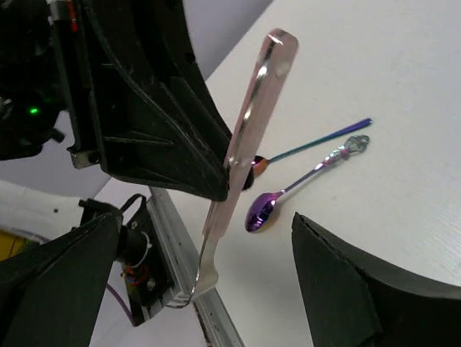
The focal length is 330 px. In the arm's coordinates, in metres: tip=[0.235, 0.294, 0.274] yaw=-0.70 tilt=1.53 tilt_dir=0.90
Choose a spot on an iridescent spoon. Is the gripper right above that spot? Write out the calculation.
Iridescent spoon: pixel (261, 209)
Where the gripper would land: (383, 328)
Offset right in the picture ≈ -0.111 m
Offset up in the picture ≈ 0.166 m
Picture right, in the arm's axes = (cos(yaw), sin(yaw)) = (cos(-0.70), sin(-0.70)) = (0.765, -0.644)
Picture up, in the arm's axes = (-sin(yaw), cos(yaw)) = (0.644, 0.765)
Move = offset right * picture right + offset up * picture up = -0.111 * (0.765, -0.644) + 0.166 * (0.644, 0.765) = (0.022, 0.198) m
New position = tip + move = (0.235, 0.294) + (0.022, 0.198) = (0.257, 0.492) m
Length of the move = sqrt(0.022^2 + 0.198^2) = 0.199 m
Lined up (within 0.02 m)? 0.199 >= 0.02, so no
